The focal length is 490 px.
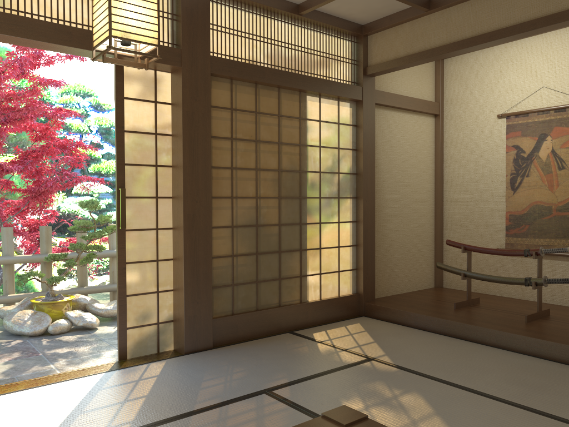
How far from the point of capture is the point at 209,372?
343 centimetres

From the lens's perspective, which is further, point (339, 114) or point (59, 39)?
point (339, 114)

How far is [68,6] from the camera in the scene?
3.36 m

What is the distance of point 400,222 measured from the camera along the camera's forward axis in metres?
5.60

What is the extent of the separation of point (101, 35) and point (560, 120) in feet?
14.8

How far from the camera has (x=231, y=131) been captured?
13.7 feet

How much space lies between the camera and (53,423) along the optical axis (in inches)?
104

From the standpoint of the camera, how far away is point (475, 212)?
566 centimetres

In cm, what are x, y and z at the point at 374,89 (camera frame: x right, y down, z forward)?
(95, -130, 518)

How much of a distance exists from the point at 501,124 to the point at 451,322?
2390mm

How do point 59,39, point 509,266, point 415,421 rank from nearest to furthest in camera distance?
1. point 415,421
2. point 59,39
3. point 509,266

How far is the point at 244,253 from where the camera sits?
4296 mm

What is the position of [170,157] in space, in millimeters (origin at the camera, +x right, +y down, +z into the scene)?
(-914, -449, 3965)

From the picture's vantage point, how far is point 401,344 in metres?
4.06

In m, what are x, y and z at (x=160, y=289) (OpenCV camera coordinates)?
(-0.99, 0.61, 3.93)

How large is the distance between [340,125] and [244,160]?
4.07ft

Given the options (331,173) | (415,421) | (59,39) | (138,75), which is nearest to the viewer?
(415,421)

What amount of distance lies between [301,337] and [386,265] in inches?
63.4

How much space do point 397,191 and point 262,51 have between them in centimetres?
222

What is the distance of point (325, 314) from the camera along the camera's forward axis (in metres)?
4.85

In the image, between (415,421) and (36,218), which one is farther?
(36,218)

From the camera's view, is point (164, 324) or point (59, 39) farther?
point (164, 324)

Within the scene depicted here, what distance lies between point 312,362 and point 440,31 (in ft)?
10.1
